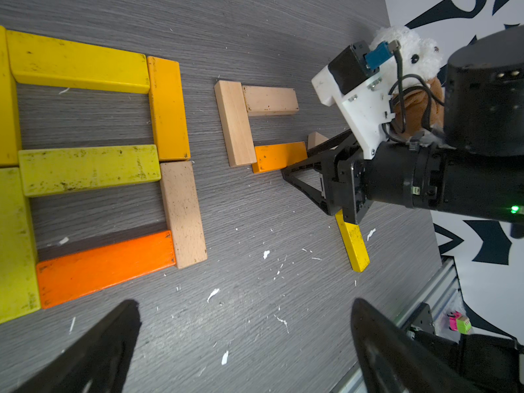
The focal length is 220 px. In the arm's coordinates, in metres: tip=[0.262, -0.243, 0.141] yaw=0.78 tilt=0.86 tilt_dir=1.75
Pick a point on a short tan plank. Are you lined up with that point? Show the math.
Short tan plank: pixel (179, 195)
Spot straight below the gripper: (163, 274)
Error right in the image ≈ 0.006 m
Error up in the image ≈ 0.066 m
Image right, in the arm's axes = (cos(yaw), sin(yaw)) = (cos(0.78), sin(0.78)) = (0.711, 0.703)
Image up, in the arm's axes = (-sin(yaw), cos(yaw)) = (-0.703, 0.711)
Move = error right · image right + error up · image up = 0.006 · (0.711, 0.703) + 0.066 · (-0.703, 0.711) = (-0.042, 0.051) m
New position = tip + move = (0.262, -0.243) + (-0.042, 0.051) = (0.220, -0.192) m
Length of the move = √((-0.042)² + 0.051²) = 0.066 m
Lined up (within 0.02 m)? 0.066 ≥ 0.02, so no
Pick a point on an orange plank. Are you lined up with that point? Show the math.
Orange plank: pixel (72, 276)
Spot straight below the gripper: (163, 274)
Error right in the image ≈ -0.066 m
Error up in the image ≈ 0.005 m
Image right, in the arm's axes = (cos(yaw), sin(yaw)) = (cos(0.78), sin(0.78)) = (0.711, 0.703)
Image up, in the arm's axes = (-sin(yaw), cos(yaw)) = (-0.703, 0.711)
Move = error right · image right + error up · image up = -0.066 · (0.711, 0.703) + 0.005 · (-0.703, 0.711) = (-0.050, -0.043) m
New position = tip + move = (0.262, -0.243) + (-0.050, -0.043) = (0.212, -0.286) m
Length of the move = √((-0.050)² + (-0.043)²) = 0.066 m
Lined up (within 0.02 m)? 0.066 ≥ 0.02, so no
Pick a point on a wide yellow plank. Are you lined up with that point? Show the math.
Wide yellow plank: pixel (57, 170)
Spot straight below the gripper: (163, 274)
Error right in the image ≈ -0.083 m
Error up in the image ≈ 0.074 m
Image right, in the arm's axes = (cos(yaw), sin(yaw)) = (cos(0.78), sin(0.78)) = (0.711, 0.703)
Image up, in the arm's axes = (-sin(yaw), cos(yaw)) = (-0.703, 0.711)
Move = error right · image right + error up · image up = -0.083 · (0.711, 0.703) + 0.074 · (-0.703, 0.711) = (-0.111, -0.006) m
New position = tip + move = (0.262, -0.243) + (-0.111, -0.006) = (0.151, -0.249) m
Length of the move = √((-0.111)² + (-0.006)²) = 0.111 m
Lined up (within 0.02 m)? 0.111 ≥ 0.02, so no
